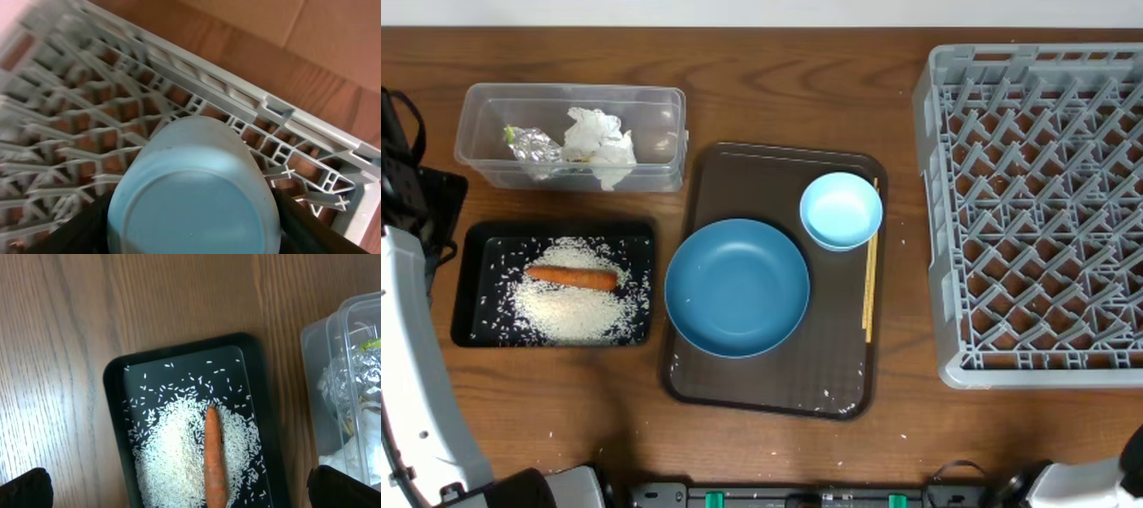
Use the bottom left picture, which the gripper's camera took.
From the fingertips, the distance to the black tray at column 113, row 418 comes to 260mm.
